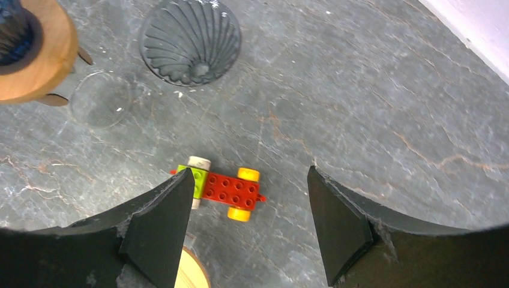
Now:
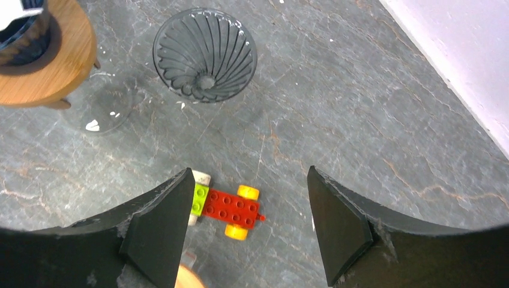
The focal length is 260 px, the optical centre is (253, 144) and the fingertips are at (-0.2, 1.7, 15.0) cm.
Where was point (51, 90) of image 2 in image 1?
[38, 84]
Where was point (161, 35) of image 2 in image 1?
[147, 26]
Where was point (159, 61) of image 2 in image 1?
[145, 51]
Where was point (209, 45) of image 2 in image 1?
[198, 32]
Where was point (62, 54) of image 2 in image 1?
[45, 50]
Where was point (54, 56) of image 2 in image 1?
[39, 52]
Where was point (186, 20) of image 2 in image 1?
[171, 9]
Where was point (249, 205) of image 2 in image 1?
[248, 186]
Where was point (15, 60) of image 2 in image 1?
[5, 60]
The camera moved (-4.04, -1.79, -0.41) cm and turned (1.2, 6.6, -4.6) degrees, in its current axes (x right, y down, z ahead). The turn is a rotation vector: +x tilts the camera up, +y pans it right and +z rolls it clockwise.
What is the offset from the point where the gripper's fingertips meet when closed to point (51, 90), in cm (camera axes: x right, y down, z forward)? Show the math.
In image 1: (38, 84)
Lens distortion: small
Without the rotation = (38, 84) rotated by (-1.2, -6.6, 4.6) degrees = (-10, 63)
Parallax in x = -10 - 51 = -61 px
Pixels from centre = -10 - 253 = -263 px
Depth = (focal length * move right - pixels from centre * move ahead) / parallax = (260 * (-4.04) - (-263) * (-0.41)) / (-61) = (-1050.4 - 107.83) / (-61) = -1158.23 / (-61) = 19.0 cm
Right of the camera = (x - centre x) * depth / focal length = (51 - 253) * 19.0 / 260 = -14.8 cm
Down from the camera = (y - centre y) * depth / focal length = (90 - 144) * 19.0 / 260 = -3.9 cm
From the fingertips = (right, down, depth) - fingertips = (-14.8, -3.9, 19.0) - (-0.2, 1.7, 15.0) = (-14.6, -5.6, 4.0) cm
Is that point where the fingertips would close? no
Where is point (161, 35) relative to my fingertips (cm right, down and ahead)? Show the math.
In image 1: (147, 26)
Lens distortion: small
Without the rotation = (147, 26) rotated by (-1.2, -6.6, 4.6) degrees = (122, 17)
Parallax in x = 122 - 161 = -39 px
Pixels from centre = 122 - 253 = -131 px
Depth = (focal length * move right - pixels from centre * move ahead) / parallax = (260 * (-4.04) - (-131) * (-0.41)) / (-39) = (-1050.4 - 53.71) / (-39) = -1104.11 / (-39) = 28.3 cm
Right of the camera = (x - centre x) * depth / focal length = (161 - 253) * 28.3 / 260 = -10.0 cm
Down from the camera = (y - centre y) * depth / focal length = (35 - 144) * 28.3 / 260 = -11.9 cm
From the fingertips = (right, down, depth) - fingertips = (-10.0, -11.9, 28.3) - (-0.2, 1.7, 15.0) = (-9.8, -13.6, 13.3) cm
Is that point where the fingertips would close? no
